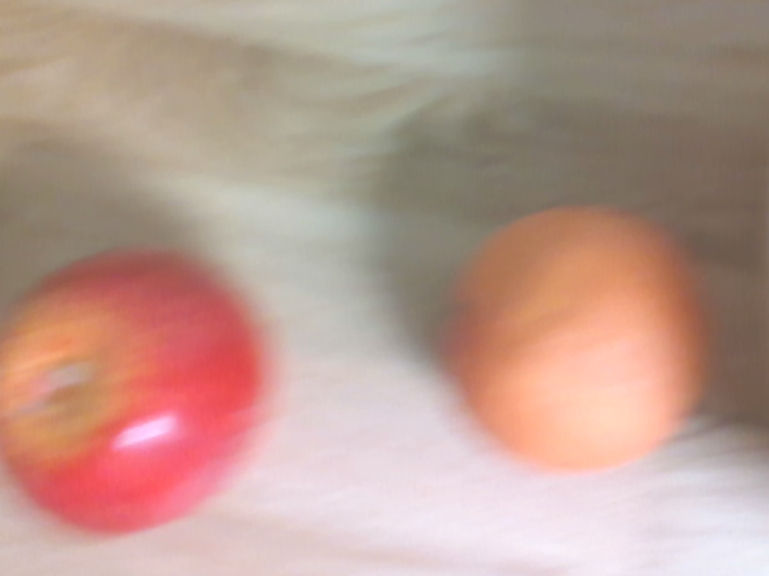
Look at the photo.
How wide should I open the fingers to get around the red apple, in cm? 7.2 cm
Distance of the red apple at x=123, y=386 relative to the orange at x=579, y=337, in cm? 12.2 cm
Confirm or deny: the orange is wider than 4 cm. yes
